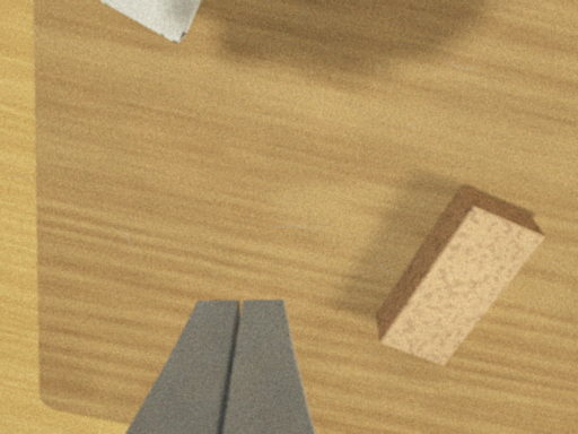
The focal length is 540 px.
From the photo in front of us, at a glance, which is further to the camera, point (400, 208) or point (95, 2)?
point (400, 208)

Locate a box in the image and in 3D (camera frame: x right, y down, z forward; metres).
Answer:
(456, 275), at (0.081, 0.028, 0.263)

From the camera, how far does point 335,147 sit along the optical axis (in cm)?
25.8

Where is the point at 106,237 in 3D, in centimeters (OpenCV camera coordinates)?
(-9.8, 1.1, 29.0)

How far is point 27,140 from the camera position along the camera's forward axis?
0.869 ft

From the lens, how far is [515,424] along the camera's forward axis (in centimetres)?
34.4

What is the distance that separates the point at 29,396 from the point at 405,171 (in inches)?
11.07

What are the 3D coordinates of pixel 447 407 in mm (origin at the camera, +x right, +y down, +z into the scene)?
(100, 119, 340)

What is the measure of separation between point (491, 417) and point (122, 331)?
0.23 metres

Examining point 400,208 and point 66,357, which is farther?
point 66,357

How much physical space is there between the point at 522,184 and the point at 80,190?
0.722 feet

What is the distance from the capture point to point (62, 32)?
23.8 cm

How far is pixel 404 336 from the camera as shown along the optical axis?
11.15 inches

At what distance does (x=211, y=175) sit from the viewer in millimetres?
269

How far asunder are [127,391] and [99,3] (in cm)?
23.5

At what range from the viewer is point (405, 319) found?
27.8cm

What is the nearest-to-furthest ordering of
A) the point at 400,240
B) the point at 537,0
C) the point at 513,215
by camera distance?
the point at 537,0, the point at 513,215, the point at 400,240

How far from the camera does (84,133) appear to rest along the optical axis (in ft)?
0.86
